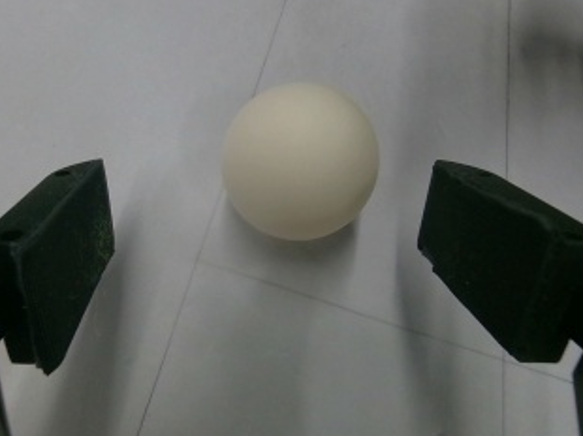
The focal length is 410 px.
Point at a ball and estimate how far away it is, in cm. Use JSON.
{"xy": [301, 160], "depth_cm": 8.9}
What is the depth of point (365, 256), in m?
0.123
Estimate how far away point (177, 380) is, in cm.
10.1
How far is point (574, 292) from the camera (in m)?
0.059
